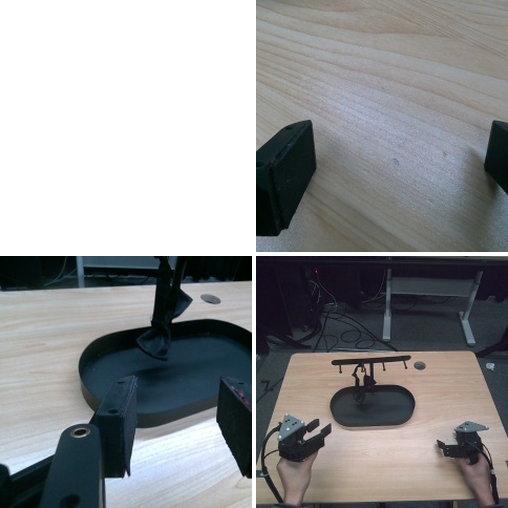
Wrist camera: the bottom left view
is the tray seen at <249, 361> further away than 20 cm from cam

yes

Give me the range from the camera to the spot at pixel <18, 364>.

32.4 cm.

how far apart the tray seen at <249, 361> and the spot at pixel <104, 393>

That's roughly 24.8 cm.

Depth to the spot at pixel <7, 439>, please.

24.8 cm, roughly.

